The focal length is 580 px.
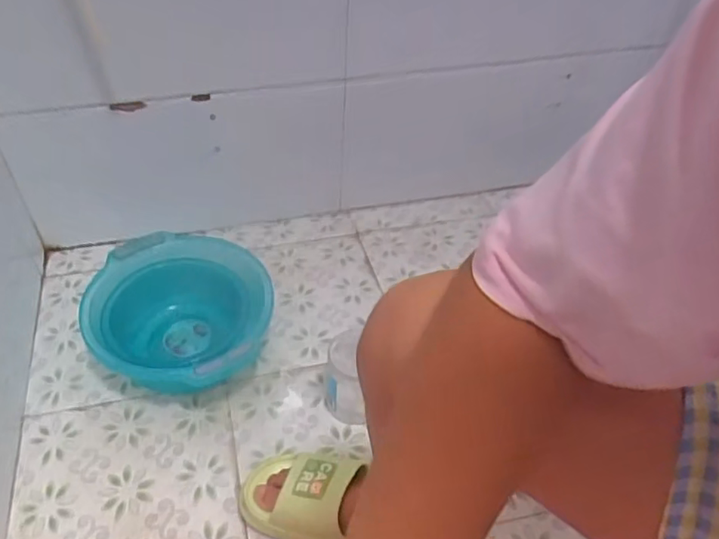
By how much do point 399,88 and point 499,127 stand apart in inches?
9.77

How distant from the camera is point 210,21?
721mm

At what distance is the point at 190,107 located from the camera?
1005mm

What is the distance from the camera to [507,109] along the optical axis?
1.18 metres

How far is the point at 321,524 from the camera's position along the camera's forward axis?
0.69 meters

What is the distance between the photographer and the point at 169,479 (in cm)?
79.2

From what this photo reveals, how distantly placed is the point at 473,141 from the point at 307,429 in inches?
27.75

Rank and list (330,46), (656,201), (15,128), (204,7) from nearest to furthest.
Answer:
(656,201)
(204,7)
(330,46)
(15,128)

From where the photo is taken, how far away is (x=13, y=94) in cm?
108.2

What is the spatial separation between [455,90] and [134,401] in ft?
2.61

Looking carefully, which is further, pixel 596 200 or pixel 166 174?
pixel 166 174

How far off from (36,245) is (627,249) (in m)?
1.14

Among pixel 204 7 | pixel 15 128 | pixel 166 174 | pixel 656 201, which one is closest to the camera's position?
pixel 656 201

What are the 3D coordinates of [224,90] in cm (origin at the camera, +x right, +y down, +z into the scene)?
(-22.8, -30.3, 97.2)

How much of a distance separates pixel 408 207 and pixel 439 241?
6.07 inches

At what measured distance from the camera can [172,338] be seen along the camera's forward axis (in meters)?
1.00

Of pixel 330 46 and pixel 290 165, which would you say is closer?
pixel 330 46

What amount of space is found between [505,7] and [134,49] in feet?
1.95

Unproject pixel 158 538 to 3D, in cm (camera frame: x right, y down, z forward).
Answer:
(-26.1, 35.0, 73.5)

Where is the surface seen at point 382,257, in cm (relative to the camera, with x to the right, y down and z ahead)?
(4.4, -2.3, 115.7)

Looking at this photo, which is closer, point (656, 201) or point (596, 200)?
point (656, 201)

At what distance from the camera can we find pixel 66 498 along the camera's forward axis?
76.1 cm

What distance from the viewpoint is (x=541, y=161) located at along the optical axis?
1281mm
